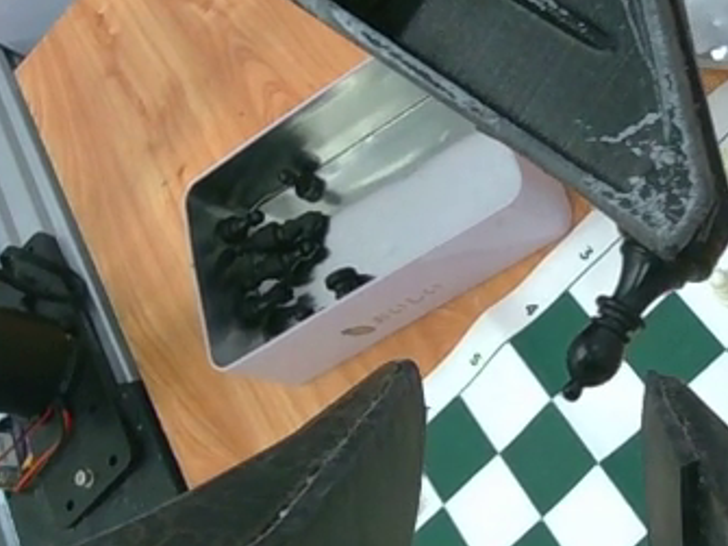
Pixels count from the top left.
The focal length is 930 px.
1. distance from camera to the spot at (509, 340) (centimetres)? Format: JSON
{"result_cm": 43.7}
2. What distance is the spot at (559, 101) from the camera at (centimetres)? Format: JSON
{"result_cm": 15.8}
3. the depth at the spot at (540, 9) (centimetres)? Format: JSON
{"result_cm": 15.8}
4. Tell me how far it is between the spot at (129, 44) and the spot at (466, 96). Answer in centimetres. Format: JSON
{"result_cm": 58.2}
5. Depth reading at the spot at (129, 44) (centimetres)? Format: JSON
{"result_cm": 70.1}
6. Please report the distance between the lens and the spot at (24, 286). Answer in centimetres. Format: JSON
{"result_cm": 64.1}
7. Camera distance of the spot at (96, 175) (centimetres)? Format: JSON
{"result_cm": 68.1}
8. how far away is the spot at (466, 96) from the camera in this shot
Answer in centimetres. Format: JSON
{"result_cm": 16.2}
